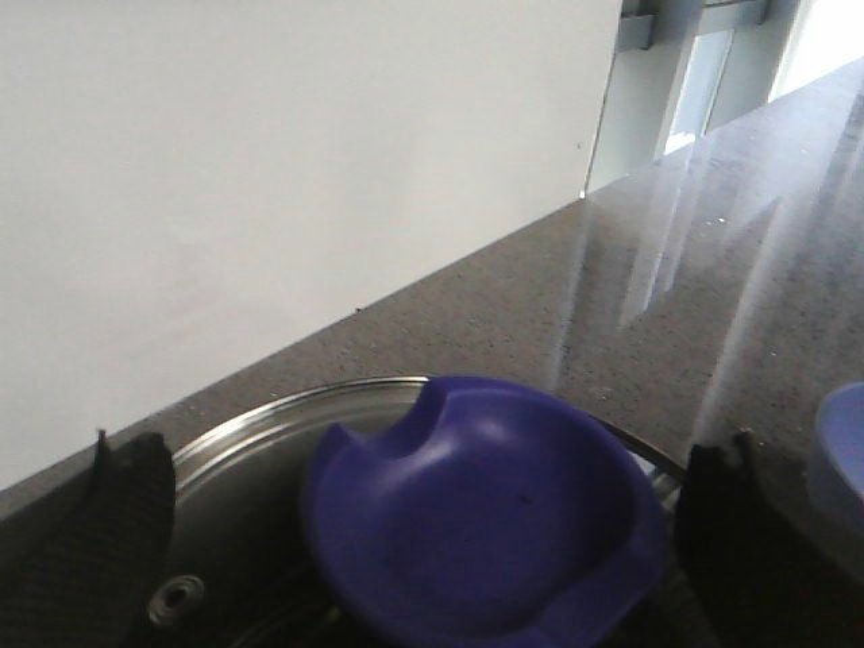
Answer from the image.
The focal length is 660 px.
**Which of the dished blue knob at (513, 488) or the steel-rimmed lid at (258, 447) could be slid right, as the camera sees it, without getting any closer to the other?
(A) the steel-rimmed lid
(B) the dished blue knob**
B

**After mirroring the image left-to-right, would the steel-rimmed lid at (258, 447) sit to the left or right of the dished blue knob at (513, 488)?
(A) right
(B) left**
A

